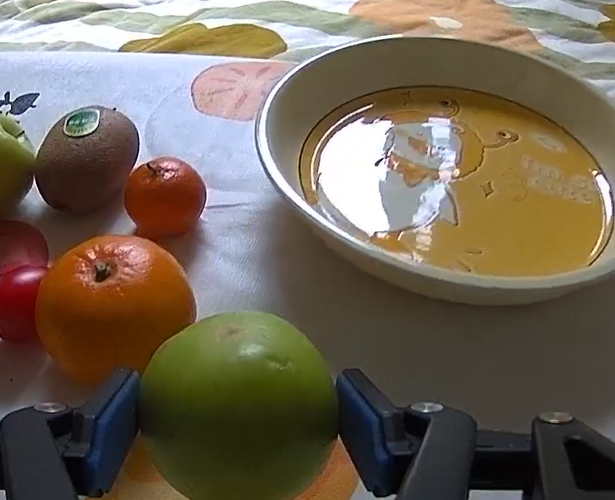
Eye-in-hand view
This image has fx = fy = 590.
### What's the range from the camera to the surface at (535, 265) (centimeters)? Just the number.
24.5

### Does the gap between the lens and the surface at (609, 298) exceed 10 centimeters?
yes

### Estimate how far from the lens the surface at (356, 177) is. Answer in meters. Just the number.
0.285

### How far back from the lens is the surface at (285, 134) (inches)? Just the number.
11.2

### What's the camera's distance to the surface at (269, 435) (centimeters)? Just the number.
12.0

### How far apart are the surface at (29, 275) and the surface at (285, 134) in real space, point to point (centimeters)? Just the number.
13.8

